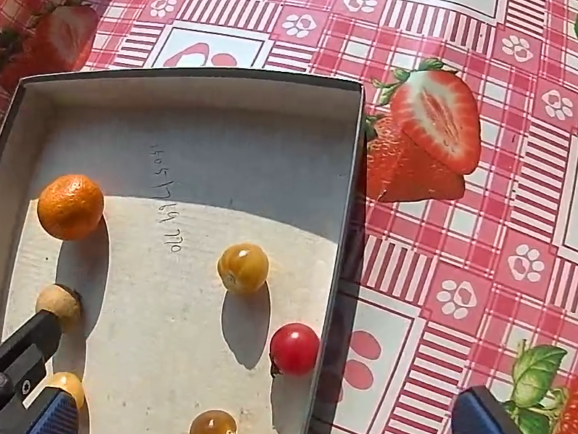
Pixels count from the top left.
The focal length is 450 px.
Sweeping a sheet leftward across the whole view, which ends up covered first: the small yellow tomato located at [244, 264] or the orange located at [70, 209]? the small yellow tomato
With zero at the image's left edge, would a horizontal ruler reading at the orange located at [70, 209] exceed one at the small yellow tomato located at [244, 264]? no
